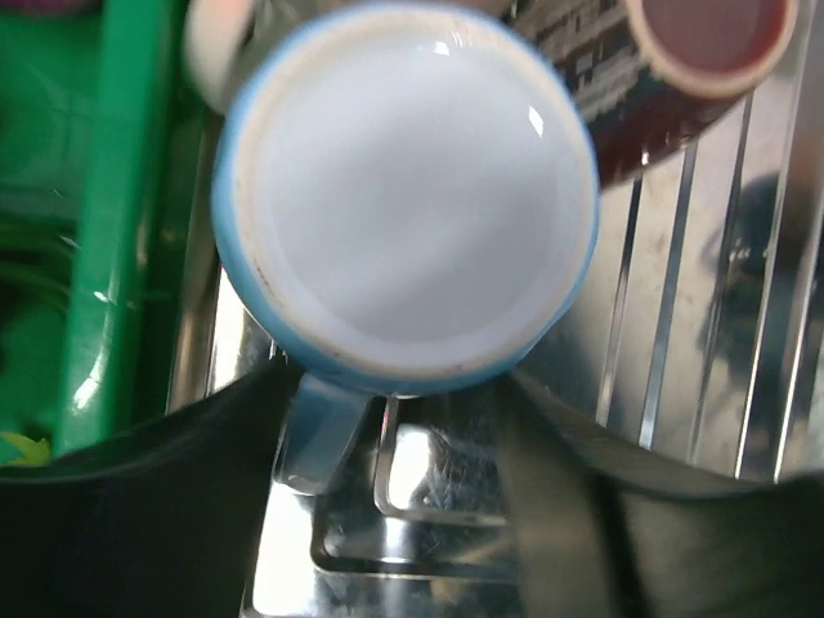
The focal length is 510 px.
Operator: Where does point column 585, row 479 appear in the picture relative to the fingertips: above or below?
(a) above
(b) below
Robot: (b) below
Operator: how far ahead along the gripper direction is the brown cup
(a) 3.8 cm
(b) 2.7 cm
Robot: (b) 2.7 cm
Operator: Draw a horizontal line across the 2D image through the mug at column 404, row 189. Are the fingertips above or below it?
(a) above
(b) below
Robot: (b) below
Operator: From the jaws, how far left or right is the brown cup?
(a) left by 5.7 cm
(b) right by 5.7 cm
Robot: (b) right by 5.7 cm
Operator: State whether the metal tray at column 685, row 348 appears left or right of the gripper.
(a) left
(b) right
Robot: (b) right
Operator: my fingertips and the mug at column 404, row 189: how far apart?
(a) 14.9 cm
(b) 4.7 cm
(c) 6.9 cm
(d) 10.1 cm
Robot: (c) 6.9 cm
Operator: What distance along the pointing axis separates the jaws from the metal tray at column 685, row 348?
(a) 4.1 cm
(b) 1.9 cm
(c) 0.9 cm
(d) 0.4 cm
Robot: (a) 4.1 cm
